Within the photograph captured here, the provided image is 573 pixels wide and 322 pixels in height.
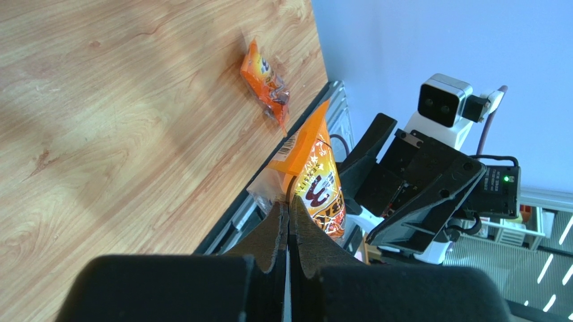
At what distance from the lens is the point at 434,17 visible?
0.518 meters

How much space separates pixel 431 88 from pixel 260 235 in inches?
10.14

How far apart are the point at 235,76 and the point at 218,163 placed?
0.126m

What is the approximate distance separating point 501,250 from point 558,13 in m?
4.444

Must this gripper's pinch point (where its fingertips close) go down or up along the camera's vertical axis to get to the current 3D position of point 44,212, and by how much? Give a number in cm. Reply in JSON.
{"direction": "down", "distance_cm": 2.2}

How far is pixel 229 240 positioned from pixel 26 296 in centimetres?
24.0

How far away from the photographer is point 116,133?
11.23 inches

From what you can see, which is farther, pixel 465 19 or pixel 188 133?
pixel 465 19

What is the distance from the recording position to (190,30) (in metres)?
0.341

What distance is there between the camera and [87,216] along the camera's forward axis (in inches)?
10.72

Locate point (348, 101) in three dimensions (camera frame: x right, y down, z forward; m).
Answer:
(0.151, -0.163, 0.759)

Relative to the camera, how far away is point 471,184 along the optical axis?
256mm

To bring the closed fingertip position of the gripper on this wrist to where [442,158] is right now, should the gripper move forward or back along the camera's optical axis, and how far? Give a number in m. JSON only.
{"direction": "forward", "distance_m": 0.126}

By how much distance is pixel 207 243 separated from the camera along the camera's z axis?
1.371ft

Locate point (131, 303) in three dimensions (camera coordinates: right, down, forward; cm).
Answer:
(-1.7, 1.5, 3.0)

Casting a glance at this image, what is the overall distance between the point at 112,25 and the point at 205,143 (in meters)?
0.163

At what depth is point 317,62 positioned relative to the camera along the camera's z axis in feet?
1.988

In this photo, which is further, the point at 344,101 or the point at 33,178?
the point at 344,101

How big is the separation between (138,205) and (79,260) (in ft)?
0.236

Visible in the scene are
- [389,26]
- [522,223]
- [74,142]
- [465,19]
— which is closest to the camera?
[74,142]

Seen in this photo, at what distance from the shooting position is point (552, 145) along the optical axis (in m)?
0.582

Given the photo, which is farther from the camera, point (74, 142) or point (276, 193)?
point (74, 142)

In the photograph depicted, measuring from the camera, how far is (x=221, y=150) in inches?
16.13

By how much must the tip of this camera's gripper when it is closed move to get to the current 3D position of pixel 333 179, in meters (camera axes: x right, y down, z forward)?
(0.024, -0.011, 0.008)

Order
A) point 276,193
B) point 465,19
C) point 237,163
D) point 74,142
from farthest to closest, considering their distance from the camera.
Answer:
point 465,19, point 237,163, point 74,142, point 276,193

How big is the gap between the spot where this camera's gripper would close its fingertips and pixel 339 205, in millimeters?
38

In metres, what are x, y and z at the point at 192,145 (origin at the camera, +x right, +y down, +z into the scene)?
(-0.124, -0.023, 0.365)
